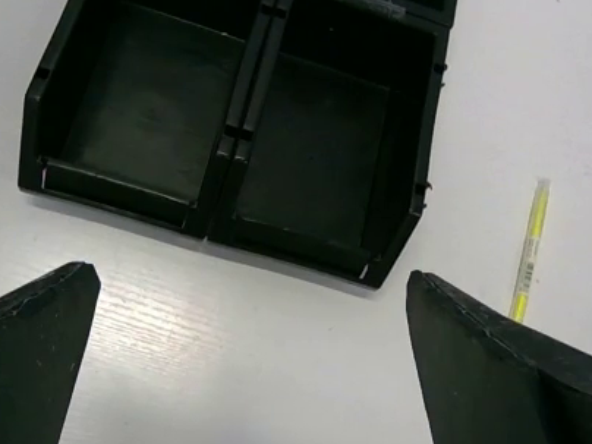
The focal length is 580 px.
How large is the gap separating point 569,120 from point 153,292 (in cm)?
37.4

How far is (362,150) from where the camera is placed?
0.441 metres

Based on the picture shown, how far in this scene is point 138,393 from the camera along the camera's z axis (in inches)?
14.21

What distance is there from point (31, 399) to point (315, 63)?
14.96 inches

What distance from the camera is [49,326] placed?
120 millimetres

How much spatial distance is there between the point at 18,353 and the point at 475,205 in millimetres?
400

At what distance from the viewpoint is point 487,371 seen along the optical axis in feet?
0.311

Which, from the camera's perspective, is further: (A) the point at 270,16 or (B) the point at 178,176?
(B) the point at 178,176

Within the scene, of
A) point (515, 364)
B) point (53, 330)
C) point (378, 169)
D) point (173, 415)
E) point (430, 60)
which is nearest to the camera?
point (515, 364)

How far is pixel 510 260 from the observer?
45.0 centimetres

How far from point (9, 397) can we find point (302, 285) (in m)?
0.308

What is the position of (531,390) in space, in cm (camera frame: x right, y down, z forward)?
(3.2, 2.3, 7.9)

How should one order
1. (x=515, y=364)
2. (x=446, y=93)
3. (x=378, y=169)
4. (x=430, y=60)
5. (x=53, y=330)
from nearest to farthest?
(x=515, y=364)
(x=53, y=330)
(x=430, y=60)
(x=378, y=169)
(x=446, y=93)

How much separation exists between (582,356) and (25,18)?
1.409ft

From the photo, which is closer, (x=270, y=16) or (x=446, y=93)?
(x=270, y=16)

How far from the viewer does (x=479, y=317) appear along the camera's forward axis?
4.25 inches

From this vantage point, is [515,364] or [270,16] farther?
[270,16]

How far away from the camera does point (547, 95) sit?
501 millimetres

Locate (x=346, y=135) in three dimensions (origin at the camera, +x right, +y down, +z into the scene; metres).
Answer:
(0.038, -0.066, 0.441)

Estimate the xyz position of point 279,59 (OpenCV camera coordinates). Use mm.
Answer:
(-13, -126, 444)

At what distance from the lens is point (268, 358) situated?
386 mm

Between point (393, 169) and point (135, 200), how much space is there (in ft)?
0.571

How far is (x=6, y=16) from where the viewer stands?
40.2 cm
